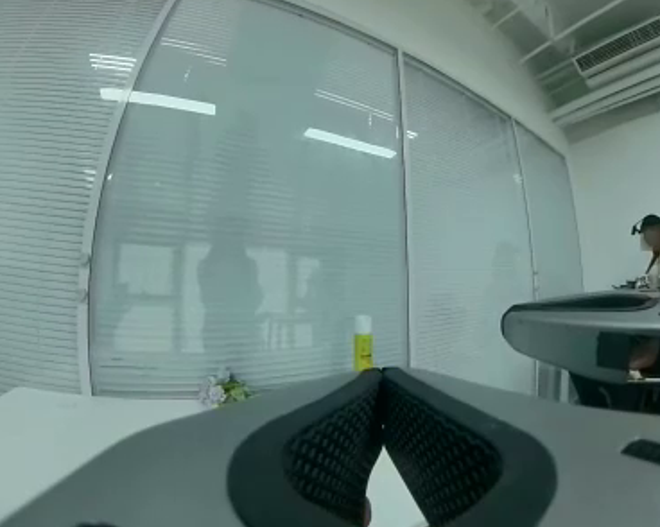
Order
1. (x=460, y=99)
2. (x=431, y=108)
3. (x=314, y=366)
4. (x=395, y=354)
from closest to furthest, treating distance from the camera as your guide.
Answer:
(x=314, y=366)
(x=395, y=354)
(x=431, y=108)
(x=460, y=99)

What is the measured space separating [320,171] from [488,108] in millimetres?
1436

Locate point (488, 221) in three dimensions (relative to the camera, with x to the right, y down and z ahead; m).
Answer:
(0.875, -0.228, 1.326)

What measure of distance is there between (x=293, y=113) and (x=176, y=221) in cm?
56.0

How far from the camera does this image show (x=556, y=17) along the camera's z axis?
1327 mm

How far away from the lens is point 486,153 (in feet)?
4.589

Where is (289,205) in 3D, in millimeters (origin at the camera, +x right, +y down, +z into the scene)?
(-138, -195, 905)

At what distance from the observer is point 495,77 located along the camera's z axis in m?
1.585

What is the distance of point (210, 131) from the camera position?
815 millimetres

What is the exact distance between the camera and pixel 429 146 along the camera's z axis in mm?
1196

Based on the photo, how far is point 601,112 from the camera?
5.216 ft

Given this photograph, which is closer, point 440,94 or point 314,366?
point 314,366

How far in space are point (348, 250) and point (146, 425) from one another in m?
0.786

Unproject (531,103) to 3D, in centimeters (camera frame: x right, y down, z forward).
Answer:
(181.1, -147.1, 180.6)

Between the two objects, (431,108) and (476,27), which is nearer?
(431,108)

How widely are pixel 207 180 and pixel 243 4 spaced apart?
84.1 centimetres

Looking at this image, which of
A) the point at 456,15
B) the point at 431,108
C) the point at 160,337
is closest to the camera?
the point at 160,337

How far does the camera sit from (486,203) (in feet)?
4.394

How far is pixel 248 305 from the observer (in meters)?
0.830

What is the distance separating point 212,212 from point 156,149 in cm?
27.0

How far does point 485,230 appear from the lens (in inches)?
51.27

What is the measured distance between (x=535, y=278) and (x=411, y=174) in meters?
1.175

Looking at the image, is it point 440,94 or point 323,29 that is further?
point 440,94
